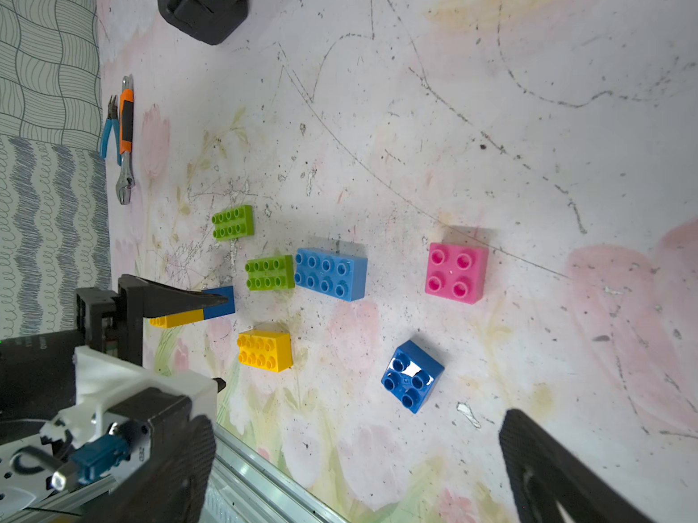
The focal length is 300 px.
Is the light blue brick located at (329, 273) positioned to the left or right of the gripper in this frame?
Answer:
left
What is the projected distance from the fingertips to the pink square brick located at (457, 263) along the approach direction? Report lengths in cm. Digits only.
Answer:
9.8
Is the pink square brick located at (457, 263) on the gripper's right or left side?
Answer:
right
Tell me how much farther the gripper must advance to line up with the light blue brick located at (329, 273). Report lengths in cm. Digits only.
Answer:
15.5
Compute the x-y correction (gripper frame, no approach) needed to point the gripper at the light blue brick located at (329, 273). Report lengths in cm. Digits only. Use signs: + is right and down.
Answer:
-2.2, 3.3
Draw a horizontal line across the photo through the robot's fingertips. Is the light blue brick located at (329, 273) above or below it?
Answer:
above
